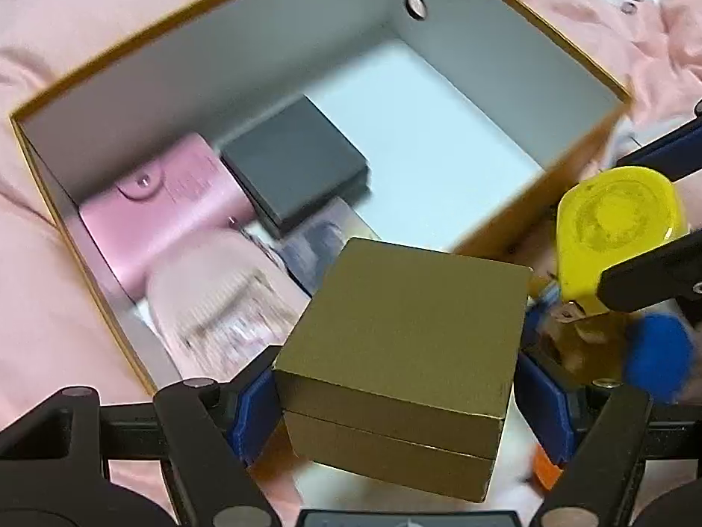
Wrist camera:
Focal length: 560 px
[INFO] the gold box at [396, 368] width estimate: 5.3 centimeters.
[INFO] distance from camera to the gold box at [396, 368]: 12.4 centimeters.
